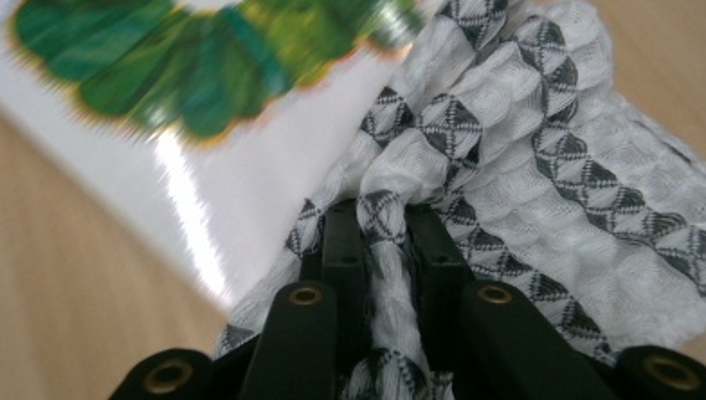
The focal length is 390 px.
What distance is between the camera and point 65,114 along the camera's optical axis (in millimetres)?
117

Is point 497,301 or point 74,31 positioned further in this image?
point 74,31

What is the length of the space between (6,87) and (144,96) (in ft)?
0.143

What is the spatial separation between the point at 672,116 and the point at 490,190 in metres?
0.076

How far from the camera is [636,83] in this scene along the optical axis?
131 millimetres

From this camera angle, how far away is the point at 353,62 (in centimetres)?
12.3

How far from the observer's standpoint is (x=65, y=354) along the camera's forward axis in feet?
0.348

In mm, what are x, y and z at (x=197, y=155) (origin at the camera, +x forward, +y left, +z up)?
(116, 47, 13)

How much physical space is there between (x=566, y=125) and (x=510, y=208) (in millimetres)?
26

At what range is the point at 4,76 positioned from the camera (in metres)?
0.118

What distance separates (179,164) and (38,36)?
6.2 cm

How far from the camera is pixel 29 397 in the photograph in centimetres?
10.3

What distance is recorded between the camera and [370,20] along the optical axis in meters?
0.126

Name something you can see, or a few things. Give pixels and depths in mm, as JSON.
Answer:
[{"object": "cloth", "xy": [523, 157], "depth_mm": 104}]

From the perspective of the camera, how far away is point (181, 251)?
0.371ft

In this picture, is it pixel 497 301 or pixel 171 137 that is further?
pixel 171 137

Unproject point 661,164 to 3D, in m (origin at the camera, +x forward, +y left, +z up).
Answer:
(0.099, -0.077, 0.009)

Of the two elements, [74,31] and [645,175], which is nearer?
[645,175]
